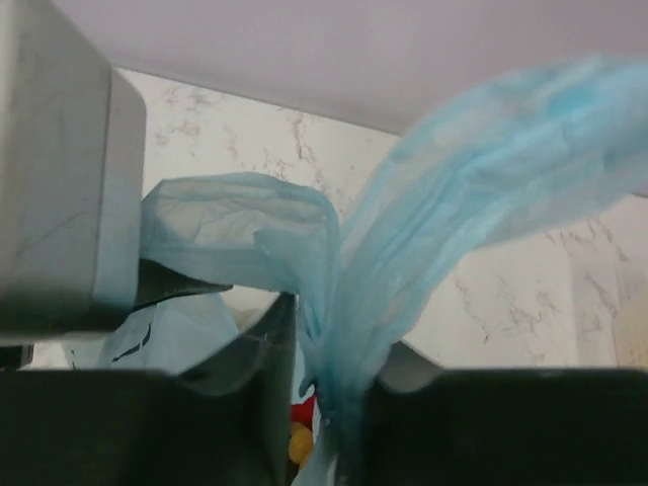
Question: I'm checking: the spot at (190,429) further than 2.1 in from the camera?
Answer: no

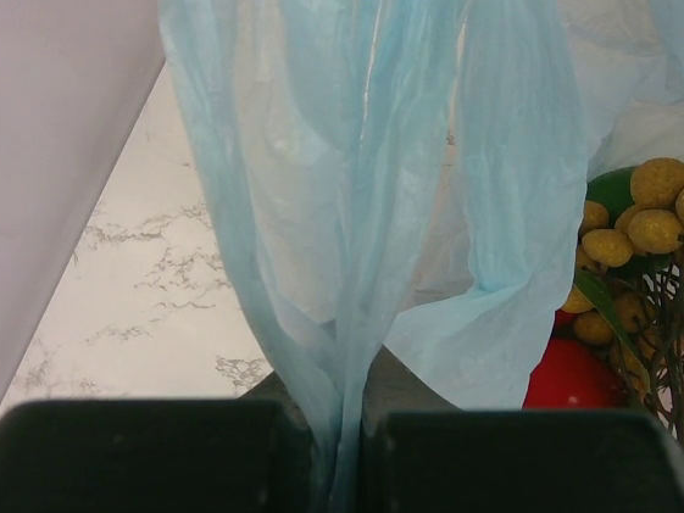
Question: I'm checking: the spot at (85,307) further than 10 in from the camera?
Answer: yes

